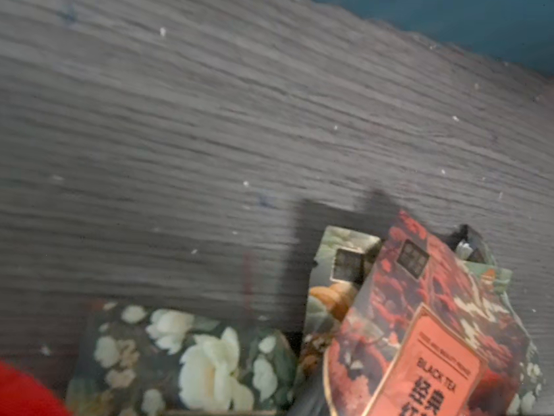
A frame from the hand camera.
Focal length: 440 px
Determine whether the spot at column 58, row 329 is positioned farther from the camera than the spot at column 232, row 10. Reply YES or NO.
NO.
Which one's nearer, the orange label at column 410, row 399 or the spot at column 483, row 164?
The orange label at column 410, row 399.
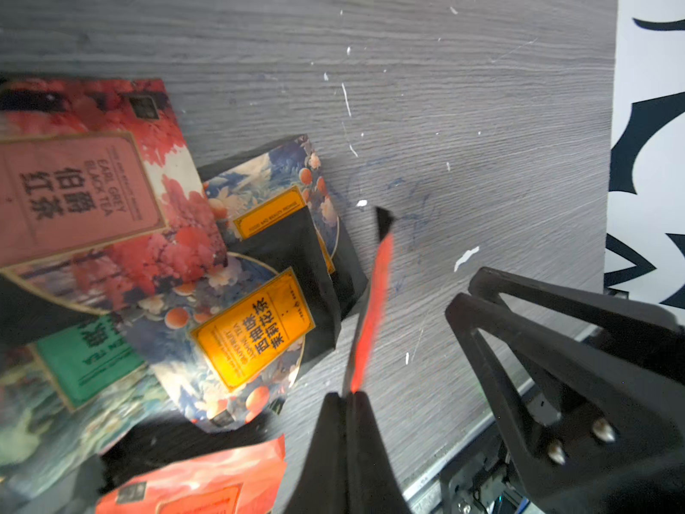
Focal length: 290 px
Determine whether the spot at column 290, row 281 is positioned farther from the camera than the grey wood-grain tabletop at column 478, row 110. Reply YES or NO.
NO.
Which one's nearer, the loose tea bags at column 250, row 329 or the spot at column 386, row 396?
The loose tea bags at column 250, row 329.
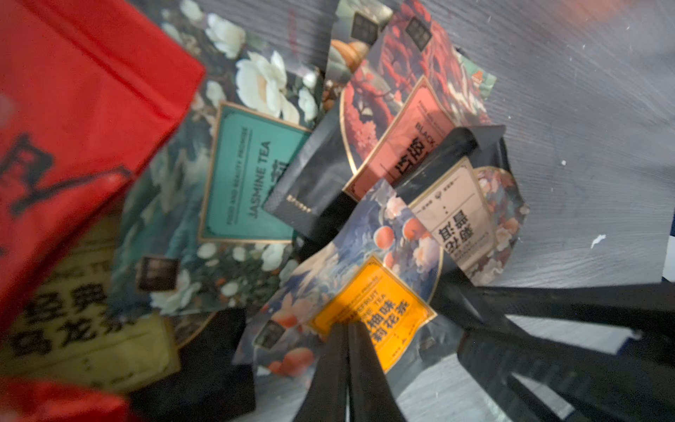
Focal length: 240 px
Determine whether the spot at column 453, row 384 is positioned farther from the camera than the orange-labelled sachet at column 369, row 317. Reply YES or NO.
YES.
Which one's nearer, the spot at column 585, row 249 or the spot at column 319, row 349?
The spot at column 319, row 349.
